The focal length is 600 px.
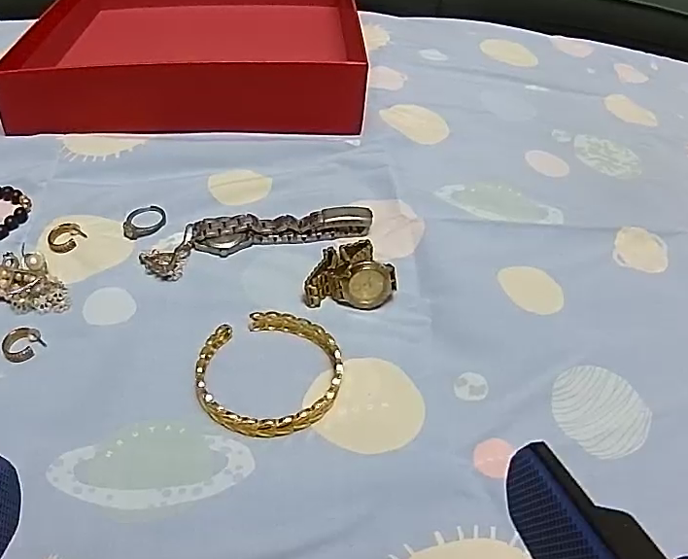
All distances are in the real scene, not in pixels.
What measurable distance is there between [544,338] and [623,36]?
1015mm

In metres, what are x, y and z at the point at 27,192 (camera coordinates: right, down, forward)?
(-0.181, -0.051, 0.308)

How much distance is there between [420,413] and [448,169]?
0.17 metres

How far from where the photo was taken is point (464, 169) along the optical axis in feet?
1.16

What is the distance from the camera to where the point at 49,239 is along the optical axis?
0.28m

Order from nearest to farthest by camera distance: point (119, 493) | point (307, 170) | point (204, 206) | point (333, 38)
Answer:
point (119, 493) < point (204, 206) < point (307, 170) < point (333, 38)

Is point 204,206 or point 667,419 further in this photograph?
point 204,206

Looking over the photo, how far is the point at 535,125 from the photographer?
400 mm

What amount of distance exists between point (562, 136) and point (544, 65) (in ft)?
0.40

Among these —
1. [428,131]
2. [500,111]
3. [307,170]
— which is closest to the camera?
[307,170]

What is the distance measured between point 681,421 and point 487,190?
0.556 ft

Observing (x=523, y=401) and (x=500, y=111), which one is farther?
(x=500, y=111)

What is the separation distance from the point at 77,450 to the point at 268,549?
82mm

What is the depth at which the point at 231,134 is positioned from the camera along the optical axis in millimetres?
358

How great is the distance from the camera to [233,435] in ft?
0.71

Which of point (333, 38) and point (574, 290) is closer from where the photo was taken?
point (574, 290)

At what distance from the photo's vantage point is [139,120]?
34.8cm

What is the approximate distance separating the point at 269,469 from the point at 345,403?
1.60 inches

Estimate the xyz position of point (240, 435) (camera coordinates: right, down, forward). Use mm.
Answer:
(-38, 59, 218)

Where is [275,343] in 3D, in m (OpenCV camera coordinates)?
(-0.029, 0.027, 0.250)

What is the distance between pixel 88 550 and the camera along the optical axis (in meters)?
0.18

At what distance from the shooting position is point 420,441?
0.729 feet

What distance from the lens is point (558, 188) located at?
0.35m
